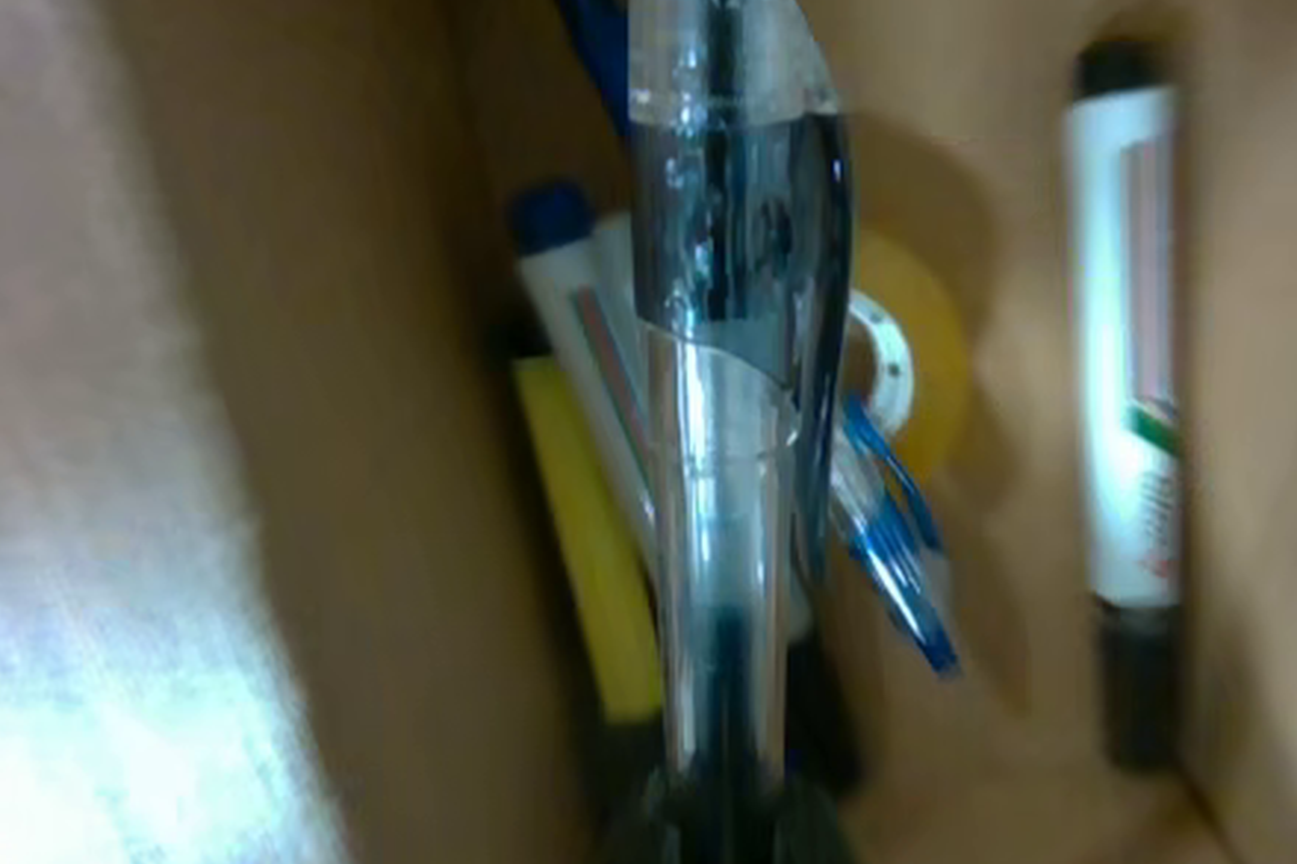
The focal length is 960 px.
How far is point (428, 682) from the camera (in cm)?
14.7
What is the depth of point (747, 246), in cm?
7.0
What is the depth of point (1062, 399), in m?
0.189
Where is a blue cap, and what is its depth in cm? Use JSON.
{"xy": [549, 210], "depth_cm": 15.2}
